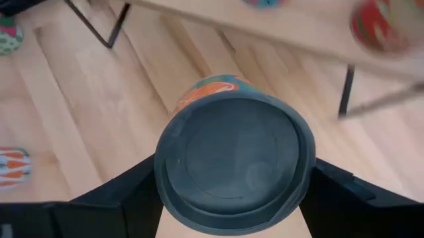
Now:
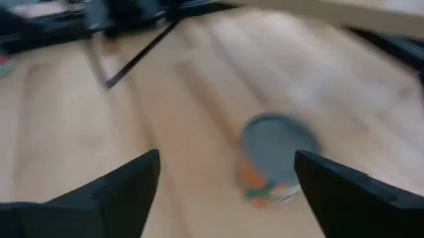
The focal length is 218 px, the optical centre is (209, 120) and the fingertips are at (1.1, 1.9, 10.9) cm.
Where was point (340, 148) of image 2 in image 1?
[278, 82]
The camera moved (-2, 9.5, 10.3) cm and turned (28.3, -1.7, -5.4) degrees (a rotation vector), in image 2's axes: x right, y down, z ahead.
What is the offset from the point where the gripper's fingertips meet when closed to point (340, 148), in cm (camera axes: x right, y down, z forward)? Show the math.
Same point in image 1: (278, 82)
Lens distortion: small
Corrected for the turn = (278, 82) rotated by (-28.3, 1.7, 5.4) degrees = (287, 200)
Parallax in x = 287 − 340 = -53 px
Pixels from centre = 287 − 209 = 78 px
Depth = (focal length × move right − pixels from centre × move ahead) / parallax = (218 × (-2) − 78 × 10.3) / (-53) = (-436 − 803.4) / (-53) = -1239.4 / (-53) = 23.4 cm
Right of the camera = (x − centre x) × depth / focal length = (340 − 209) × 23.4 / 218 = 14.1 cm
Down from the camera = (y − centre y) × depth / focal length = (148 − 120) × 23.4 / 218 = 3.0 cm
From the fingertips = (right, down, depth) − fingertips = (14.1, 3.0, 23.4) − (1.1, 1.9, 10.9) = (13.0, 1.1, 12.5) cm
If I closed now, would that point be between the fingertips? no
